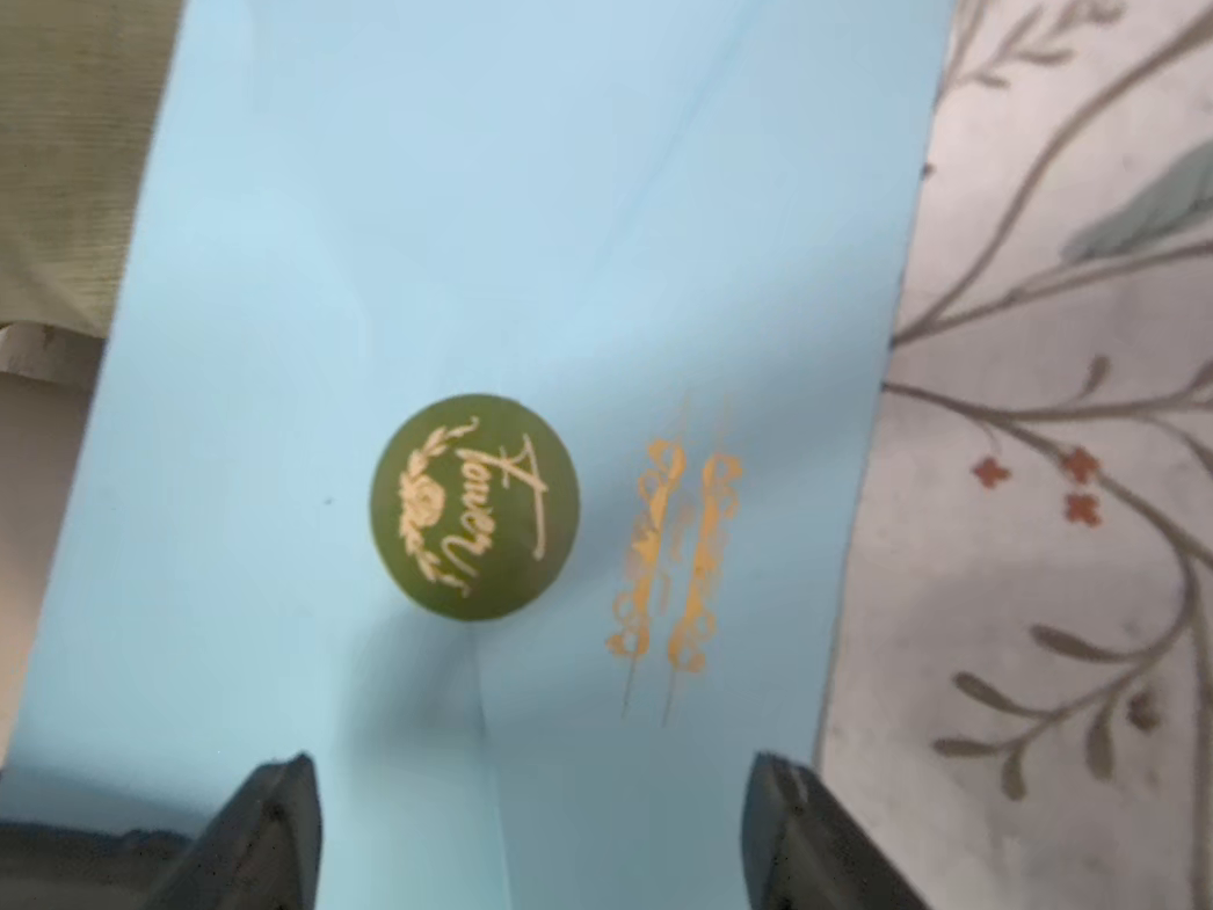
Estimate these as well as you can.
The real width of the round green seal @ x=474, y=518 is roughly 3.0 centimeters.
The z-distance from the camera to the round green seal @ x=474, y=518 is 11.2 centimeters.
